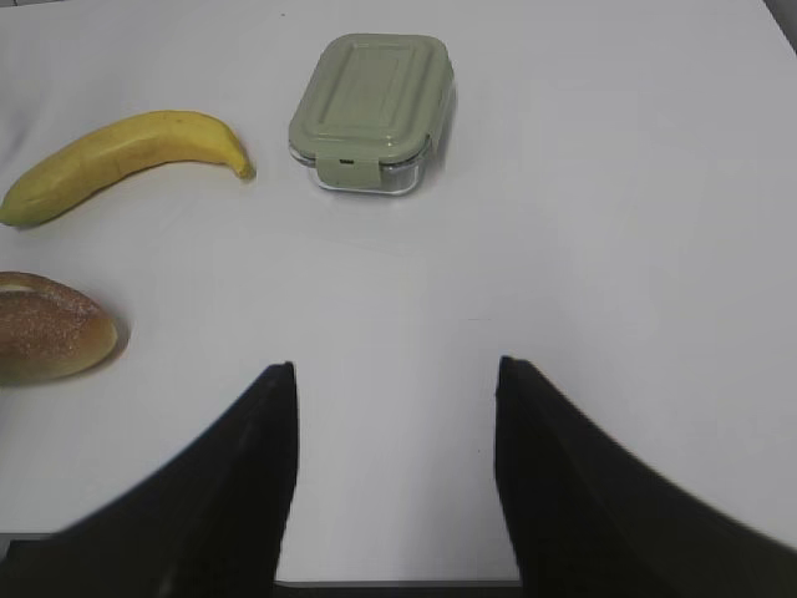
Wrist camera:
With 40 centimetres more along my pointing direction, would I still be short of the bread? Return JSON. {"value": false}
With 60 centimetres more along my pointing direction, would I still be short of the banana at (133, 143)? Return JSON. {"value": false}
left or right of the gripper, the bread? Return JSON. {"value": "left"}
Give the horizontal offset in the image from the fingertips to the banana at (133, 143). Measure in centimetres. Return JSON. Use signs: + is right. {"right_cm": -19.8}
